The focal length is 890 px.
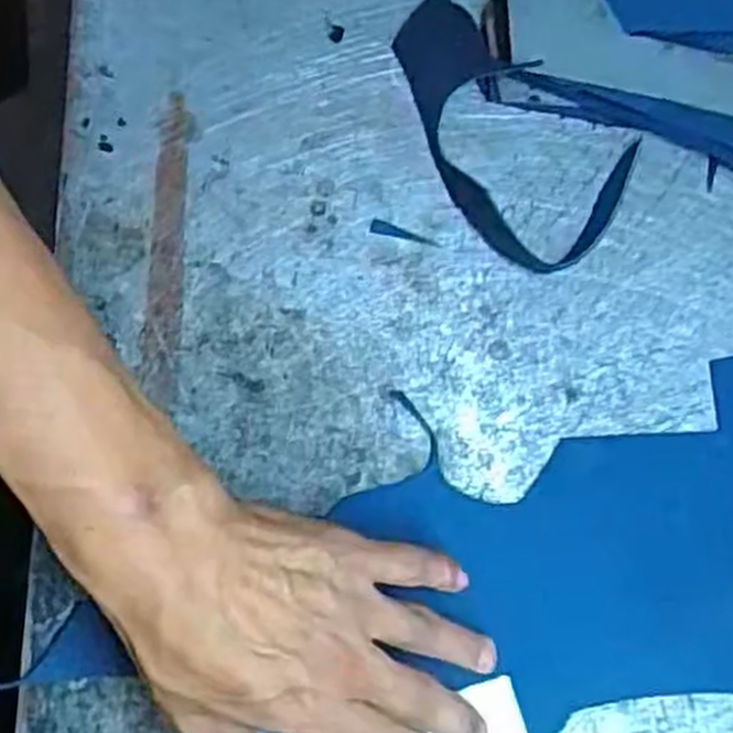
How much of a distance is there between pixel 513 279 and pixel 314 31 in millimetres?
164

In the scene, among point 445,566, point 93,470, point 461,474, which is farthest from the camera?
point 461,474

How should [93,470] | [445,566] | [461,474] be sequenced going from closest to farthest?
[93,470] < [445,566] < [461,474]

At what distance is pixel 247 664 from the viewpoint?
0.32 meters

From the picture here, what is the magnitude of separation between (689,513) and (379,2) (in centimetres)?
29.6

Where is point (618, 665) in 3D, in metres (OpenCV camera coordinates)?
(0.112, 0.132, 0.409)

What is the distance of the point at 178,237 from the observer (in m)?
0.43

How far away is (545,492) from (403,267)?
0.12 metres

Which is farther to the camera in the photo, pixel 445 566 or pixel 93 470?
pixel 445 566

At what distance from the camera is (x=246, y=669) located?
31.8 centimetres

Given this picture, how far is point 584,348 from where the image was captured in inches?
17.06

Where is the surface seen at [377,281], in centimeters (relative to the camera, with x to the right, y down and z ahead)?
(0.5, -4.2, 43.1)

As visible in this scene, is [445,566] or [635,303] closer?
[445,566]

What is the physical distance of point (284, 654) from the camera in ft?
1.06

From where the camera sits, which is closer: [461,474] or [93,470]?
[93,470]

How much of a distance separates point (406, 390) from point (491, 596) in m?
0.10

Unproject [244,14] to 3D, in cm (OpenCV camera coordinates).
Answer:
(-6.3, -18.2, 44.6)

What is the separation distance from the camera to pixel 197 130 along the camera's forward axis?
1.427 ft

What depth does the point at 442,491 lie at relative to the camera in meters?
0.42

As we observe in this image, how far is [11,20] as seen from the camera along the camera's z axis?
1.44m

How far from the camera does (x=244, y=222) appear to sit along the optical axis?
1.411ft

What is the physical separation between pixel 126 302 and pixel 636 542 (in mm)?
264

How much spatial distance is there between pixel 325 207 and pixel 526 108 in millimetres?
116
